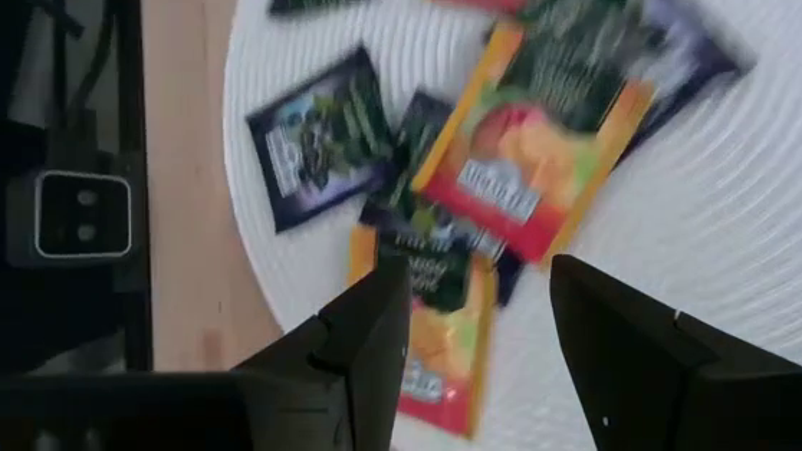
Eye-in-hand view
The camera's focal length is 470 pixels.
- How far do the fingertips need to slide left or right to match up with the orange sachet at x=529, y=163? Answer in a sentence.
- For the fingers to line up with the orange sachet at x=529, y=163, the hand should shift 23 millimetres right.
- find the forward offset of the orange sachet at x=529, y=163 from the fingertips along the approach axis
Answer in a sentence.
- To be level with the orange sachet at x=529, y=163, the gripper must still advance 75 millimetres.
